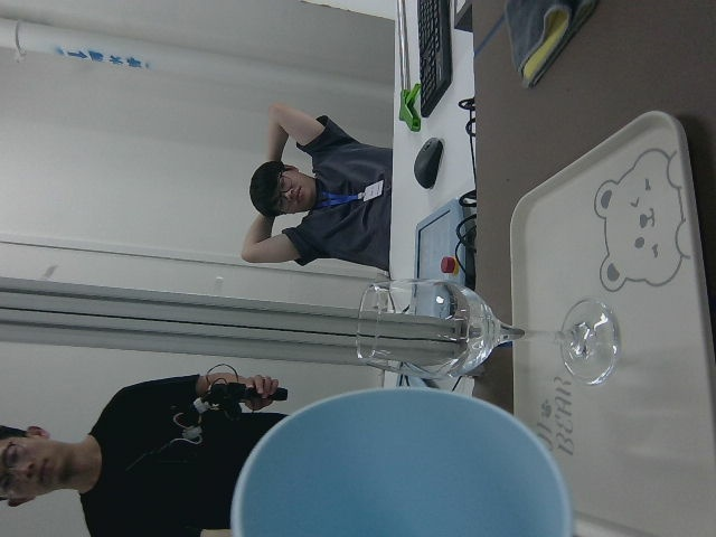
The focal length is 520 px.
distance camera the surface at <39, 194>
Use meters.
2.338 m
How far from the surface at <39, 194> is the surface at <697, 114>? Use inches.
102.5 in
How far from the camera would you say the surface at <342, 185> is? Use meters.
1.800 m
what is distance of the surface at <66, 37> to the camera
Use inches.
83.3 in
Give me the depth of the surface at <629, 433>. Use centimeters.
38.4 cm
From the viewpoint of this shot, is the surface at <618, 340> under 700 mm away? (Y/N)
Y
